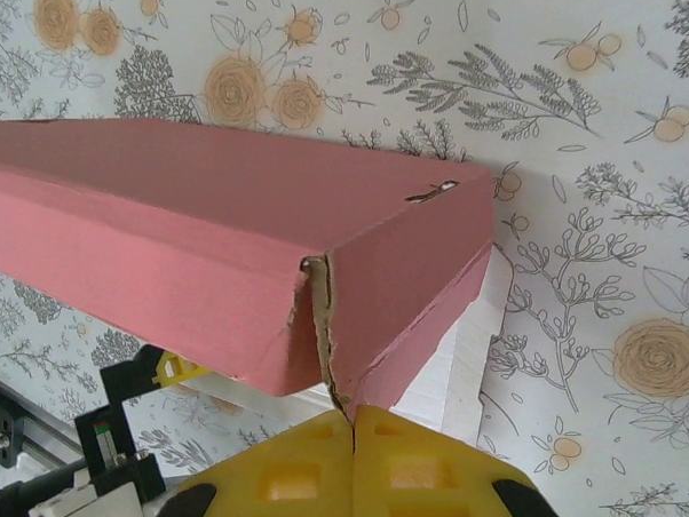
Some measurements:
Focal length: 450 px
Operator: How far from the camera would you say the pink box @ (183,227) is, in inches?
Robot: The camera is 3.3 inches from the pink box @ (183,227).
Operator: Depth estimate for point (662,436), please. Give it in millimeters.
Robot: Maybe 213 millimeters.
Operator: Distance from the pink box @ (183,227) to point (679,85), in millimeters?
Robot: Straight line: 206 millimeters.
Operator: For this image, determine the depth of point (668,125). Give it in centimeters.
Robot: 18.6 centimeters or so.
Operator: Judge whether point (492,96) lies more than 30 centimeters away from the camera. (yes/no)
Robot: no
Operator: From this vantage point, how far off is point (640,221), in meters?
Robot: The camera is 0.197 meters from point (640,221).
